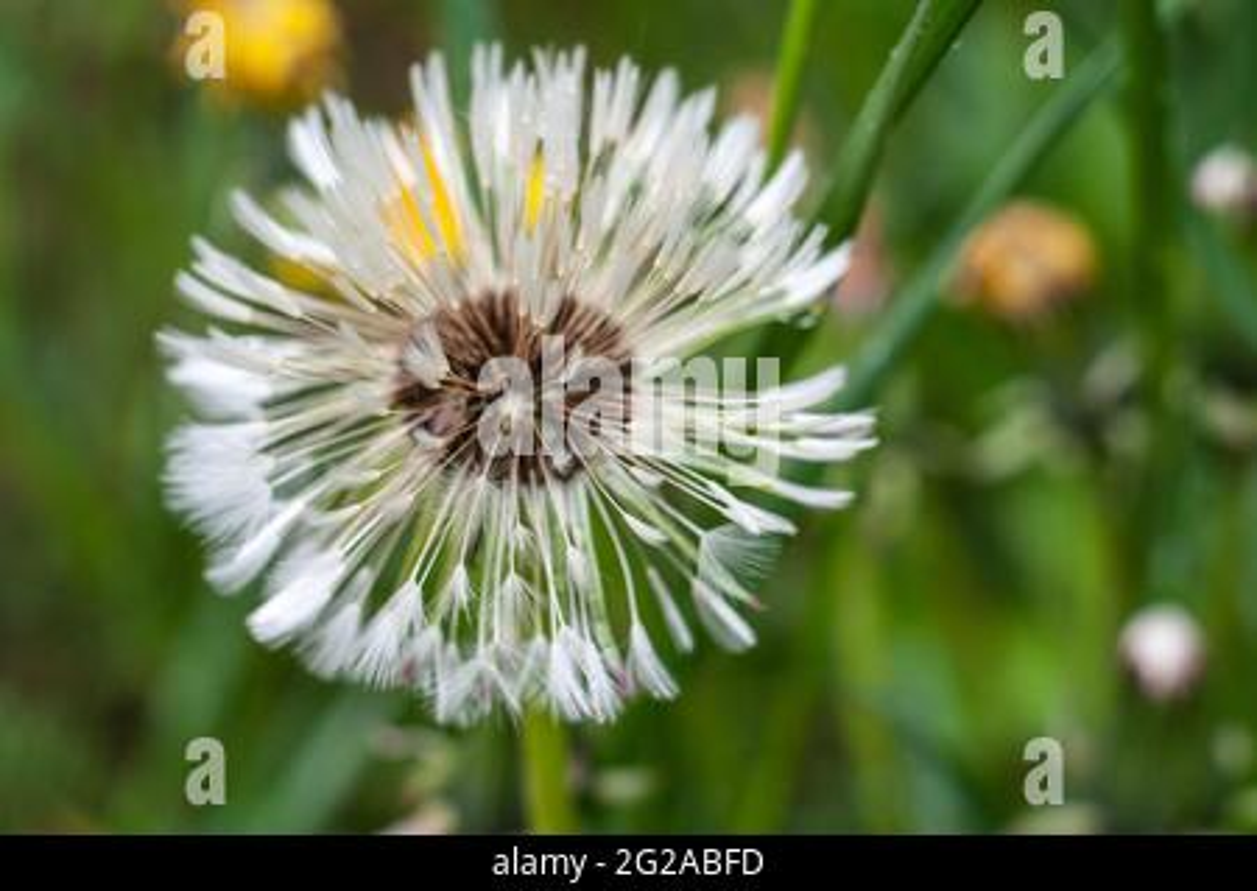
Prompt: Compute the norm of the vector from the brown seed center located at (518, 386) to the dandelion seed located at (504, 389). Answer in cm.
Response: 0.1

Prompt: width of the dandelion seed located at (504, 389) in cm?
Response: 4.3

Prompt: How far does the brown seed center located at (518, 386) lie from the point of view of this shot in cm?
Response: 20.0

Prompt: What's the grasp width for the brown seed center located at (518, 386) in cm?
Response: 1.5

